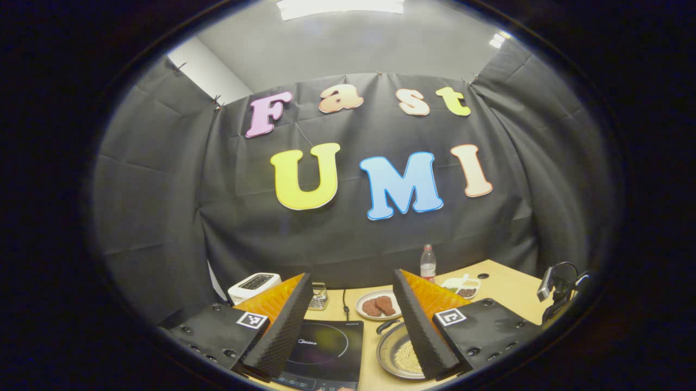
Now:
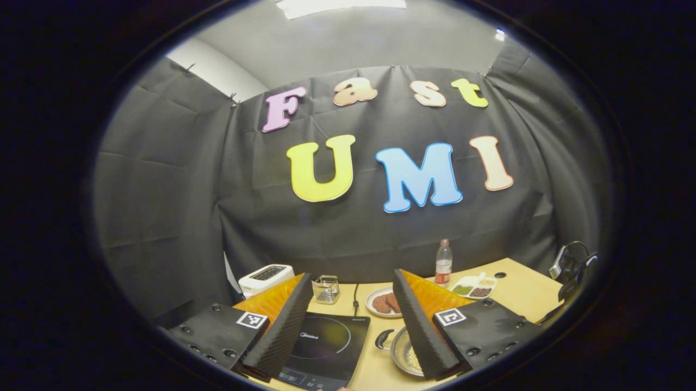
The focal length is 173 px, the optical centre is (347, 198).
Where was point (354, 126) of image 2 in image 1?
[339, 134]
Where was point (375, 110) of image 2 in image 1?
[360, 118]
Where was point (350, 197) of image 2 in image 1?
[335, 205]
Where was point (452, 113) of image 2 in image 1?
[435, 121]
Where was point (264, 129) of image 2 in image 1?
[248, 134]
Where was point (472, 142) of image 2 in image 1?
[453, 150]
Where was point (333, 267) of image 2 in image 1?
[319, 274]
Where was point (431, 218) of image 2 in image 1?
[413, 224]
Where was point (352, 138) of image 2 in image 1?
[337, 146]
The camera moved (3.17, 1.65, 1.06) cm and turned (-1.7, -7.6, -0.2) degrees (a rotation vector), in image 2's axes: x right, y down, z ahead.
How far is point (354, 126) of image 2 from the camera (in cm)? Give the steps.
Match in image 1: (339, 134)
Lens distortion: too large to triangulate
Estimated depth ≈ 82.1 cm
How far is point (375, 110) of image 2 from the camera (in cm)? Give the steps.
Match in image 1: (360, 118)
Lens distortion: too large to triangulate
Estimated depth ≈ 81.5 cm
